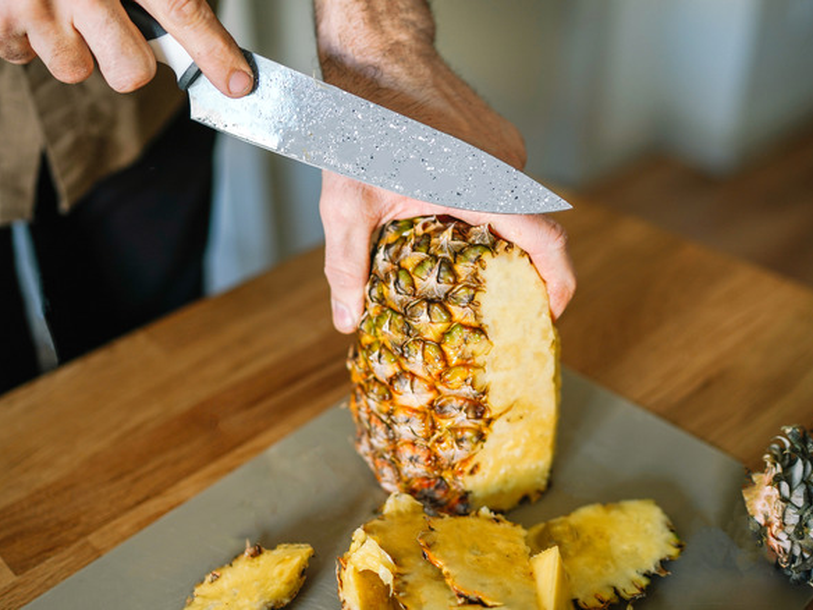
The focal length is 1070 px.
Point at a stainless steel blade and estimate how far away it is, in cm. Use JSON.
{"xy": [366, 144], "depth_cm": 53.0}
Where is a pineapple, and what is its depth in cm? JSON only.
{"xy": [454, 368], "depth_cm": 51.8}
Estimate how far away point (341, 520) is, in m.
0.571
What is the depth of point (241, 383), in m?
0.656
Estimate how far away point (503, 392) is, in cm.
53.7
